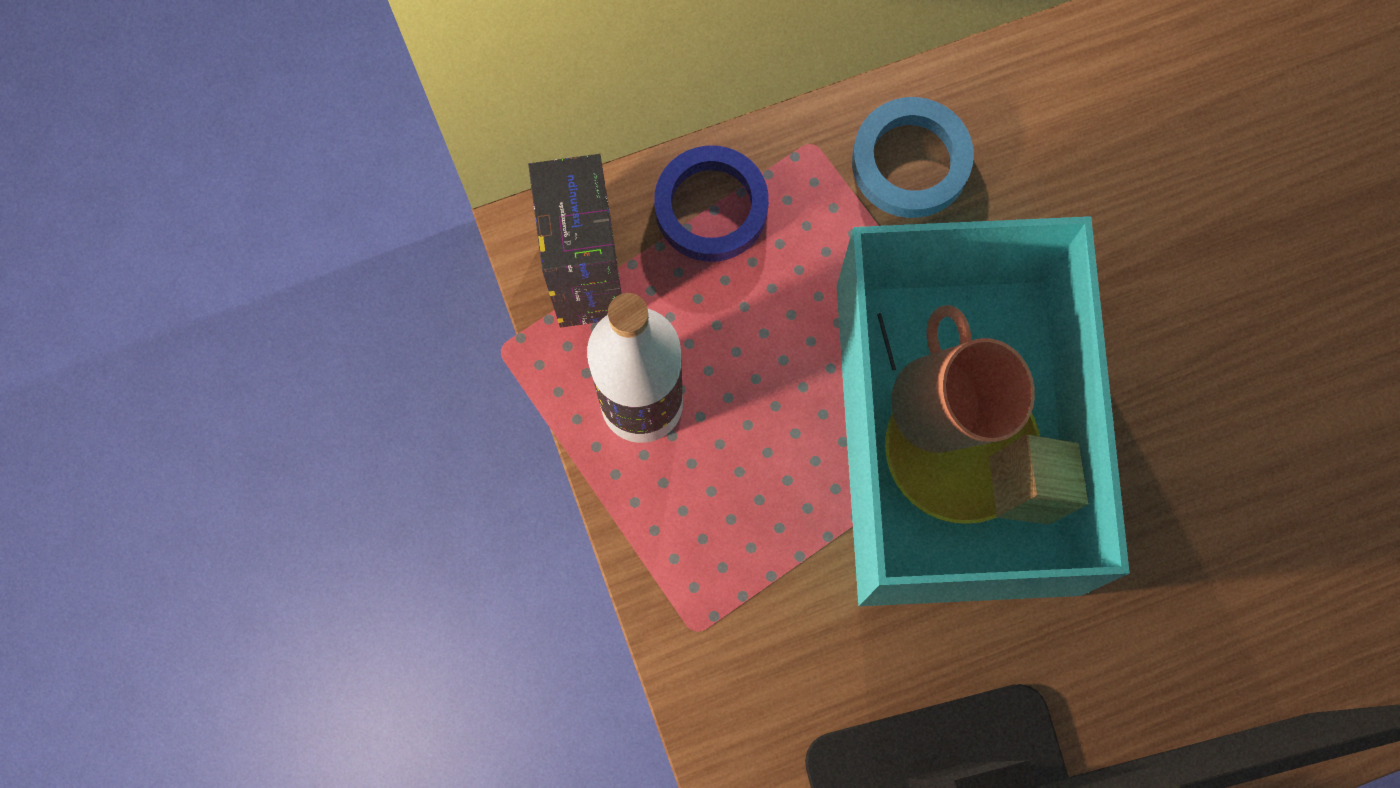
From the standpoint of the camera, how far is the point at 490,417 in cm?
235.2

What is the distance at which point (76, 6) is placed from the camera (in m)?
2.499

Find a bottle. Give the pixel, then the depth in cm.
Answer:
(636, 370), 127.5 cm

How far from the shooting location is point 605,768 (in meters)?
2.239

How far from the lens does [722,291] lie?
1.517 meters

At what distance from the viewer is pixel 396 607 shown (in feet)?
7.510

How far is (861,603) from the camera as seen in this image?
1.425 meters

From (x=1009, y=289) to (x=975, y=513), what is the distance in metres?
0.221

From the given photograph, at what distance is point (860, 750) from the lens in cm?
141.3

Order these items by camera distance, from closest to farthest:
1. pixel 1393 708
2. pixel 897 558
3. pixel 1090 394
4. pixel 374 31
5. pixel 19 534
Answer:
pixel 1393 708 < pixel 1090 394 < pixel 897 558 < pixel 19 534 < pixel 374 31

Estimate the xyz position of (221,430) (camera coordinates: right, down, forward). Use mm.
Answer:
(-695, 53, 2347)

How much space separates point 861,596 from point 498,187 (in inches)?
42.07

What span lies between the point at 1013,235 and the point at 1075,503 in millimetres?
233

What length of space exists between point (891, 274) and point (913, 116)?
17.1 cm

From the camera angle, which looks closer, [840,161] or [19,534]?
[840,161]

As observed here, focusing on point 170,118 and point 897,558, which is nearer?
point 897,558

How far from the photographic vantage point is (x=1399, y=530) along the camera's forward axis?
1.467 metres

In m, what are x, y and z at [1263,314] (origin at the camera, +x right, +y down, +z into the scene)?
(0.528, -0.074, 1.513)
